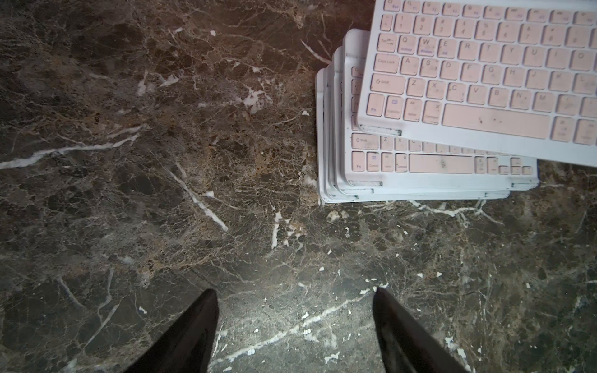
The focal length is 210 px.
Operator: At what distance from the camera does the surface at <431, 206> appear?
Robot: 28.5 cm
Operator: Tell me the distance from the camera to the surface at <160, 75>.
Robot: 23.4 cm
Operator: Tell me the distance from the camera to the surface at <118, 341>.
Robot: 20.8 cm
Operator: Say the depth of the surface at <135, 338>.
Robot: 21.1 cm
